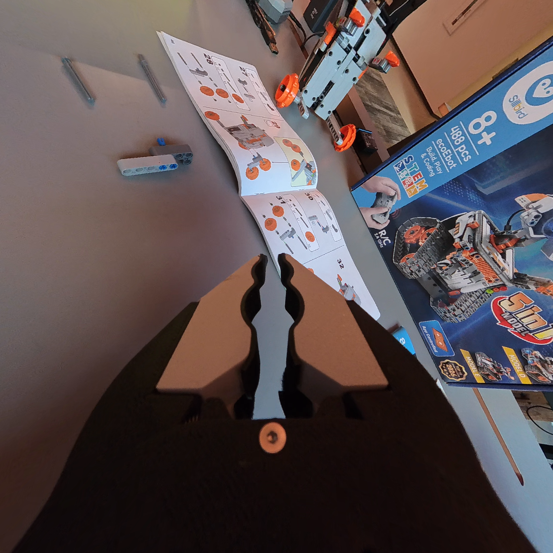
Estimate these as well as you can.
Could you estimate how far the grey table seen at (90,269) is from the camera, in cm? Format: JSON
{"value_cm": 13.6}
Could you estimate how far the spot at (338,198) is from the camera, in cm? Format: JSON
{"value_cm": 33.0}
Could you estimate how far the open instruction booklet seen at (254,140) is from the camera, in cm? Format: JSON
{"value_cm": 23.7}
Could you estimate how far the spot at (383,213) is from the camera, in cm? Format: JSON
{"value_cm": 33.0}
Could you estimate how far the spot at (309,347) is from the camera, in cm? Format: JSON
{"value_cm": 7.5}
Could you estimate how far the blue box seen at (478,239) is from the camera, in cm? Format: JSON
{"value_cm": 26.3}
